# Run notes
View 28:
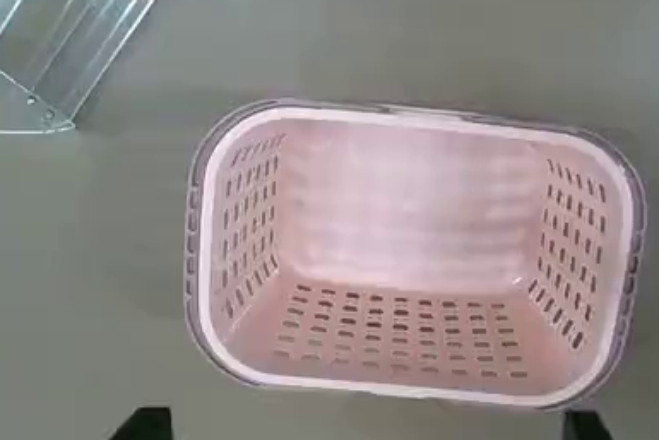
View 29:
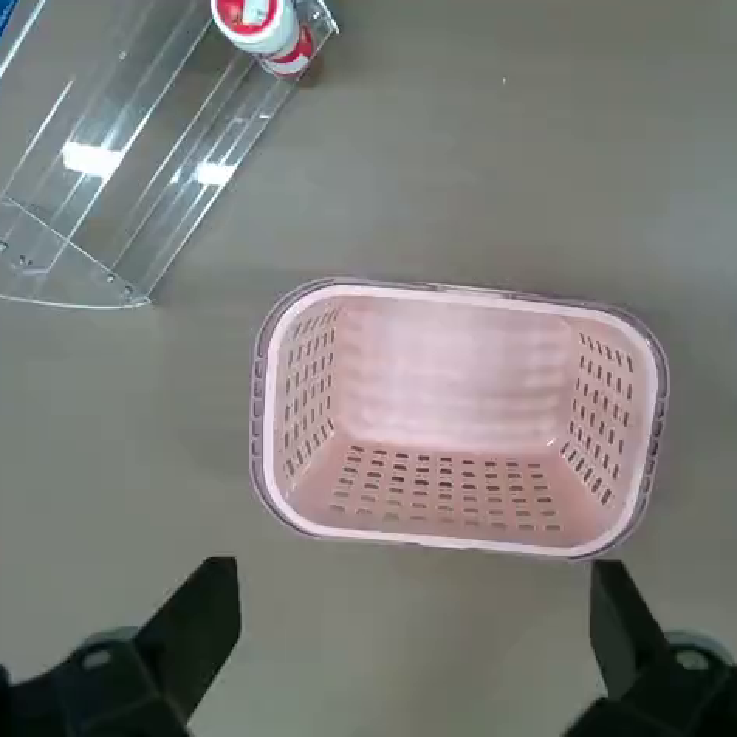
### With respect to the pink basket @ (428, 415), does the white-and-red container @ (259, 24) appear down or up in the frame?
up

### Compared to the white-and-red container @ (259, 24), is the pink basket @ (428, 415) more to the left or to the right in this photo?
right

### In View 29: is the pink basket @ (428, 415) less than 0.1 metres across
no

